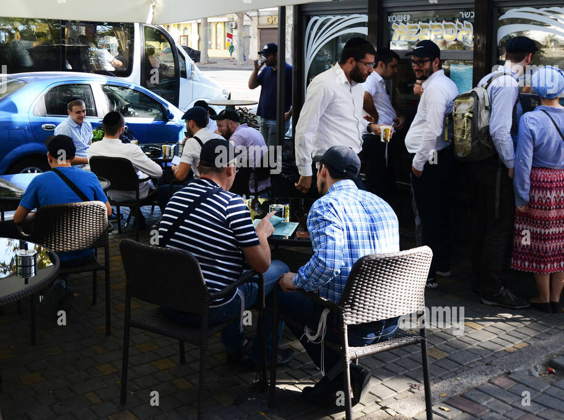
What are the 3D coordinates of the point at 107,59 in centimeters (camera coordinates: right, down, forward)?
(-345, -298, 1401)

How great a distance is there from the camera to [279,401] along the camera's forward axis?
4.14 metres

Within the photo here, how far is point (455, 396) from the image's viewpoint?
4.29m

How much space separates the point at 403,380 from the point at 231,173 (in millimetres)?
1680

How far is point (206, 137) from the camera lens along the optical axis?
693 centimetres

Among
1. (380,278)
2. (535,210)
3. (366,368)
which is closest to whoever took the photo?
(380,278)

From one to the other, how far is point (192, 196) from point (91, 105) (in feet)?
23.8

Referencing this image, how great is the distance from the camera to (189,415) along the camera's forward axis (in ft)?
12.9

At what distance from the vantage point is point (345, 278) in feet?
11.9

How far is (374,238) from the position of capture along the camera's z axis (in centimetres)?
367

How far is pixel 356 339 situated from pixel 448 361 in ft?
4.27

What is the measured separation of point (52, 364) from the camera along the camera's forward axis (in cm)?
451

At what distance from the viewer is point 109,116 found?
703 centimetres

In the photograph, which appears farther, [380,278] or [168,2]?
[168,2]

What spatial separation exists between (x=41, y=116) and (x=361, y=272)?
24.9ft

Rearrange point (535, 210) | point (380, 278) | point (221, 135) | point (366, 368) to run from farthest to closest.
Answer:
point (221, 135) → point (535, 210) → point (366, 368) → point (380, 278)

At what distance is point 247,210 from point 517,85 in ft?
9.34

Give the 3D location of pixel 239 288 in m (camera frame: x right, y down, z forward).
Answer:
(-0.24, 0.44, 4.06)

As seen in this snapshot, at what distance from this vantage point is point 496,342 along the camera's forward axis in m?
5.10

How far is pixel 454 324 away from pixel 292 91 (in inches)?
179

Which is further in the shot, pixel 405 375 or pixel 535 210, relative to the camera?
pixel 535 210

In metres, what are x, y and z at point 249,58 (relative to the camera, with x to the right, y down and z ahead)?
(-2.25, -10.59, 50.01)
